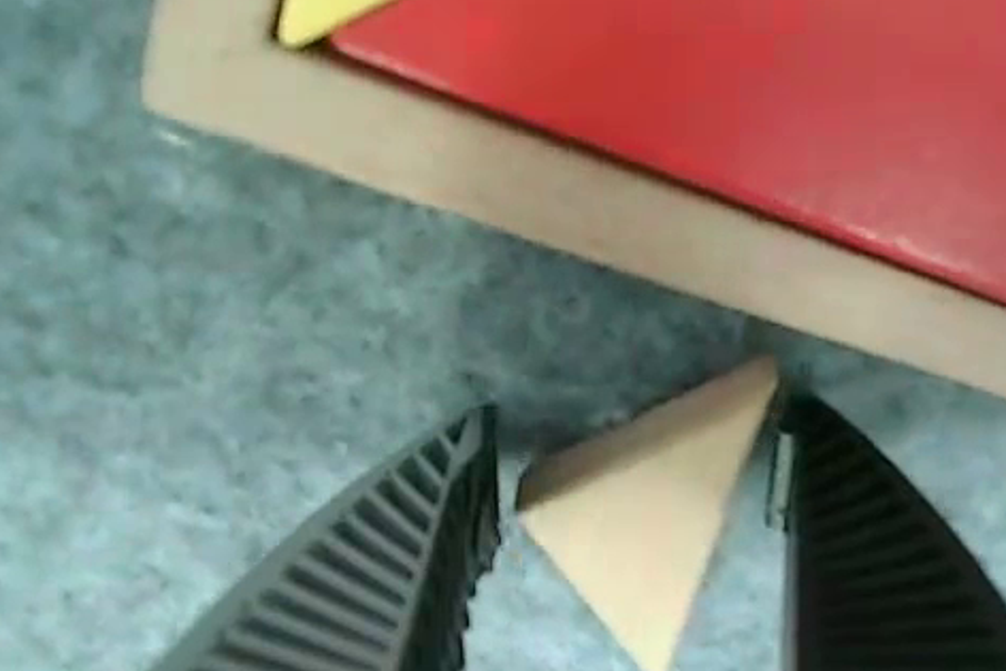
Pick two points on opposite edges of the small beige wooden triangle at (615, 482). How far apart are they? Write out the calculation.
Physical span ~ 2.4 cm
Endpoints: (548, 456), (723, 524)
Span in pixels = sqrt((723 - 548)**2 + (524 - 456)**2) = 188 px
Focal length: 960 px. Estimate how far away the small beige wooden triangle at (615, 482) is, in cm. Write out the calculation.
Depth = focal length * physical span / span in pixels = 960 * 2.4 / 188 = 12.3 cm
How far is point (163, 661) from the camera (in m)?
0.085
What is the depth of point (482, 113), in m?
0.094
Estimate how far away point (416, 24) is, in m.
0.088
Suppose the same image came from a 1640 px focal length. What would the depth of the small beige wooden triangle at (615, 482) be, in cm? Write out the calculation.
Depth = focal length * physical span / span in pixels = 1640 * 2.4 / 188 = 20.9 cm
